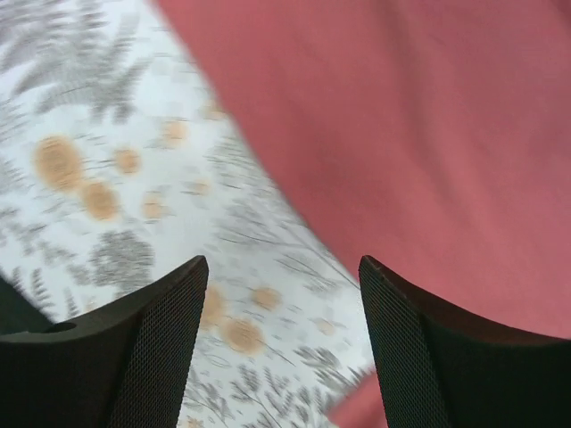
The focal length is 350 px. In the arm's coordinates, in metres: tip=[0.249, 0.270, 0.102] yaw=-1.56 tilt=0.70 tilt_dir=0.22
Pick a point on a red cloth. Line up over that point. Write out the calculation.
Red cloth: pixel (407, 120)
Going straight down, the gripper lands at: (308, 221)
Error right in the picture ≈ 0.060 m
Error up in the picture ≈ 0.065 m
Picture right, in the arm's axes = (cos(yaw), sin(yaw)) = (cos(-1.56), sin(-1.56)) = (0.011, -1.000)
Picture up, in the arm's axes = (-sin(yaw), cos(yaw)) = (1.000, 0.011)
Move = error right × picture right + error up × picture up = 0.060 × (0.011, -1.000) + 0.065 × (1.000, 0.011) = (0.066, -0.059) m
New position = tip + move = (0.249, 0.270) + (0.066, -0.059) = (0.315, 0.211) m
Length of the move = √(0.066² + (-0.059)²) = 0.089 m
Lined up before the move (within 0.02 m)? 0.089 ≥ 0.02, so no
